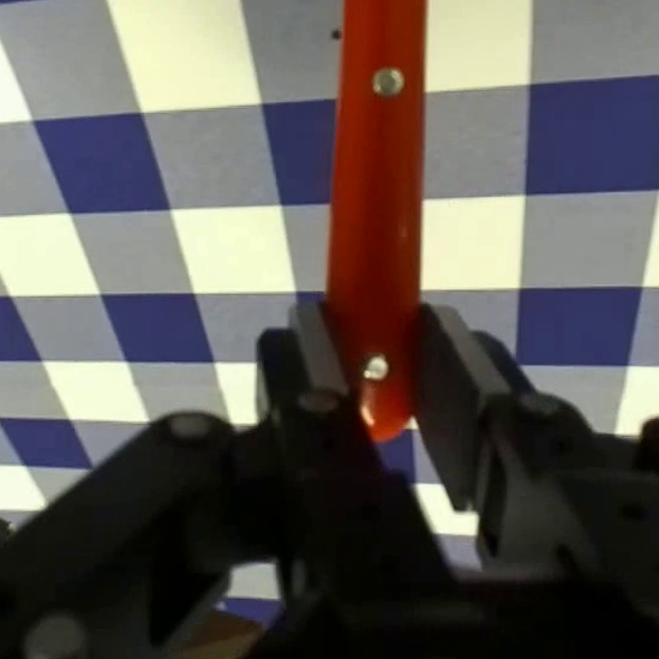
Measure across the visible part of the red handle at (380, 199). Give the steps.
Actual size ≈ 1.6 cm
Endpoints: (333, 198), (421, 200)
Size in pixels = √((421 - 333)² + (200 - 198)²) = 88 px
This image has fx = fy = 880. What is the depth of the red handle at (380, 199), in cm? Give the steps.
Distance from the camera = focal length × actual size / size in pixels = 880 × 1.6 / 88 = 16.0 cm
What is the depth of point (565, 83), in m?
0.264
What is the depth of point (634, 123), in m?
0.269
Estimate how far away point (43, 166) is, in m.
0.325
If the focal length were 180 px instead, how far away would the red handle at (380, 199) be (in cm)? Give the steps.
Distance from the camera = focal length × actual size / size in pixels = 180 × 1.6 / 88 = 3.3 cm
